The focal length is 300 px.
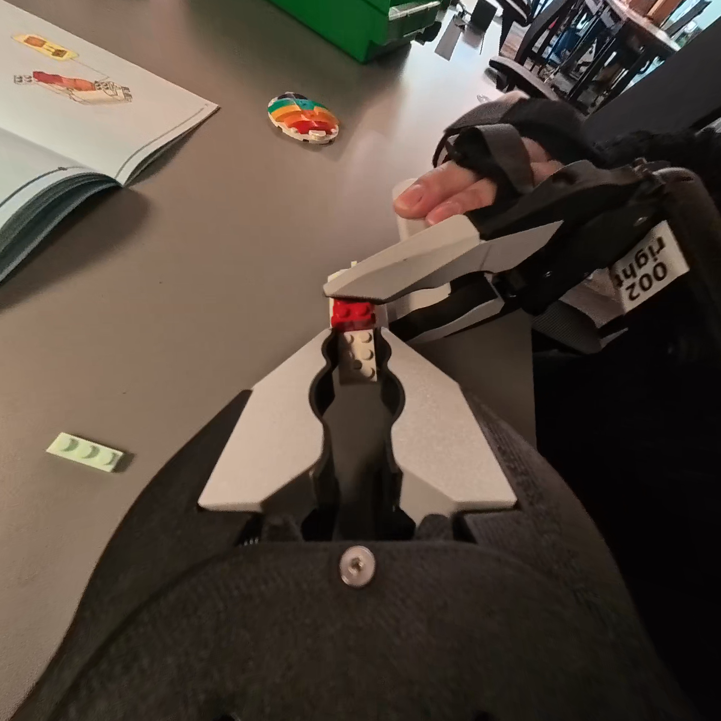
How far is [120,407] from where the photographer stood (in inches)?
5.27

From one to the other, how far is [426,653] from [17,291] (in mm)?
209

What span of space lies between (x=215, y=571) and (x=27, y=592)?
0.366ft

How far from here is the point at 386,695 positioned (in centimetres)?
3.8

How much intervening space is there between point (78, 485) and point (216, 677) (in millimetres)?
120

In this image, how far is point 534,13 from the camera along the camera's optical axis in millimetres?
2811

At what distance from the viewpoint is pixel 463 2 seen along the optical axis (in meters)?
1.190

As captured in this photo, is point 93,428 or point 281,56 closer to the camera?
point 93,428

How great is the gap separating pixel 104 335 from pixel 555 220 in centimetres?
20.8

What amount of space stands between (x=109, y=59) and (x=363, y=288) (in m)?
0.301

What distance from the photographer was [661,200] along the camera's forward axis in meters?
0.138

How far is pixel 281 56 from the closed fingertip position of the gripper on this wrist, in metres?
0.365

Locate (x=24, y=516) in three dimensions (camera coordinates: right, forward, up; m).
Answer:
(-0.121, 0.109, -0.056)

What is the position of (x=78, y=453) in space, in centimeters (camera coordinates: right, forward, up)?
(-11.1, 11.9, -3.7)

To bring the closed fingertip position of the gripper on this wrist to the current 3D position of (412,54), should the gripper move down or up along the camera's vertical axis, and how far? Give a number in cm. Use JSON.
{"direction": "up", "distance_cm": 44.5}

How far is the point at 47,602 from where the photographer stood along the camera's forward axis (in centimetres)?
10.2

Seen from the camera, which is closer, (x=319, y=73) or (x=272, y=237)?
(x=272, y=237)

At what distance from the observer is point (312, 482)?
6.8 centimetres

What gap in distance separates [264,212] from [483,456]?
214 millimetres

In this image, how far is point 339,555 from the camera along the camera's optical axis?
52 millimetres

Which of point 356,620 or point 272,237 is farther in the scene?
point 272,237

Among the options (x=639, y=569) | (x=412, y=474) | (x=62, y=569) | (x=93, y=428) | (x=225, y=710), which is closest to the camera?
(x=225, y=710)

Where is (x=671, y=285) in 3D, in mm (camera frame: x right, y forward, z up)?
(142, 138, 34)

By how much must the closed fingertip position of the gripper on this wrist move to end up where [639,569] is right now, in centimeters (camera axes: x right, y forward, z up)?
(15.1, 1.2, -12.9)

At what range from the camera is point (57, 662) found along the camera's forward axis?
0.044 m

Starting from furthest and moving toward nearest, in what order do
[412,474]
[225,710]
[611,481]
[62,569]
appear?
[611,481], [62,569], [412,474], [225,710]

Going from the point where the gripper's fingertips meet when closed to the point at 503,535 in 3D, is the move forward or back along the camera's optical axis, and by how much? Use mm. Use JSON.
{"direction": "back", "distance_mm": 94}
